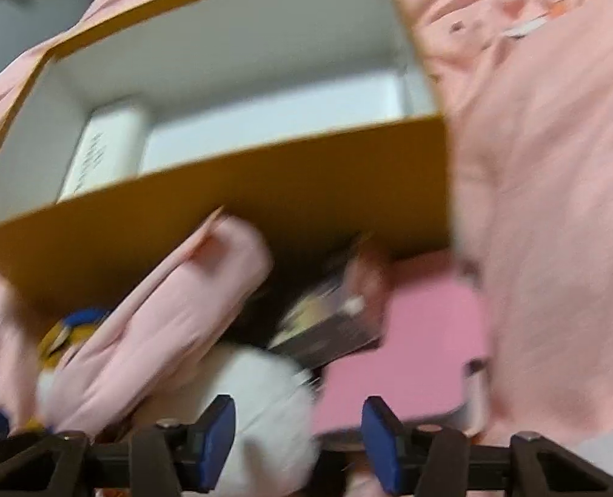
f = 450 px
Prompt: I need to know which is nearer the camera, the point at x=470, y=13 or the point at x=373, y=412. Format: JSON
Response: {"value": "point at x=373, y=412"}

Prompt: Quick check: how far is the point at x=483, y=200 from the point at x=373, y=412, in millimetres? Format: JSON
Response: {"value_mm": 152}

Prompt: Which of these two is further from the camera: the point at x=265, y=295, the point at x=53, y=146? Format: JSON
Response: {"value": "point at x=53, y=146"}

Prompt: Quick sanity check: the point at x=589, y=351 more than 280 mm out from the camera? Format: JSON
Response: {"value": false}

